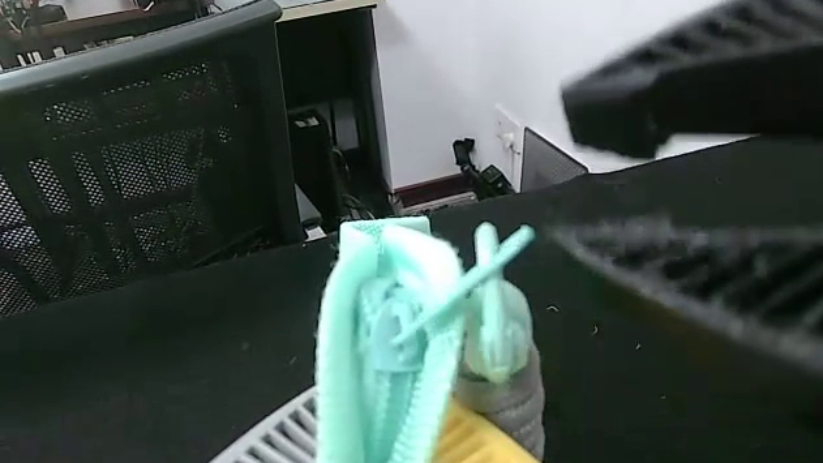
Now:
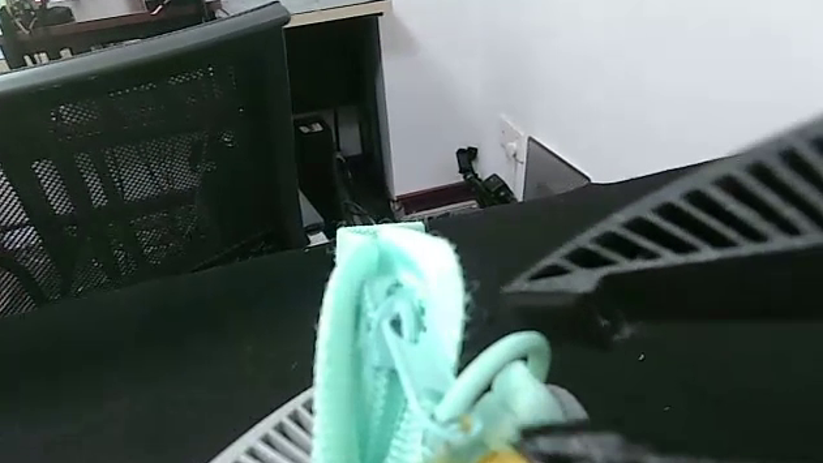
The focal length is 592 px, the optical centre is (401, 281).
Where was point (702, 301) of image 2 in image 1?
on the gripper
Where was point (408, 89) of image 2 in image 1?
[404, 81]
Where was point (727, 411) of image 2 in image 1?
[725, 398]
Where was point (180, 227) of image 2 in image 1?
[177, 225]
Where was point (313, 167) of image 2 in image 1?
[310, 162]
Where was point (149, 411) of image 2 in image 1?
[150, 409]
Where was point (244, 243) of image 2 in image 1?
[242, 239]
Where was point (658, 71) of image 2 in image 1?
hidden
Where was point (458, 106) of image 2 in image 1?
[454, 97]
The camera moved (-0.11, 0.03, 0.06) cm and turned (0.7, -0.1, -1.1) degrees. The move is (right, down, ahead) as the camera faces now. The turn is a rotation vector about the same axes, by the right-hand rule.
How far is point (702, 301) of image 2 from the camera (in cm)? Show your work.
Same point in image 1: it moves with the camera, so can't triangulate
Estimated depth ≈ 8.4 cm
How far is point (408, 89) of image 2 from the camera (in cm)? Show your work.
Same point in image 1: (404, 81)
Lens distortion: small
With the camera's turn undone = (404, 81) rotated by (-0.7, 0.1, 1.1) degrees = (409, 89)
Disparity in x = 409 - 408 = 1 px, too small to triangulate
Estimated depth ≈ 189.8 cm
